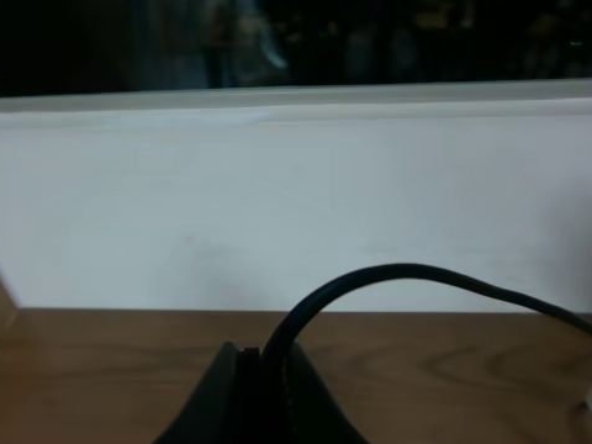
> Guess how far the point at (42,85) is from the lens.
Estimated at 0.518 meters.
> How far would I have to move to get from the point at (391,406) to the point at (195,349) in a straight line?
Around 0.312 meters, point to point.
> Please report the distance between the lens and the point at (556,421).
It's about 0.566 meters away.
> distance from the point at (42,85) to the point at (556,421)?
About 0.834 meters, straight-line.
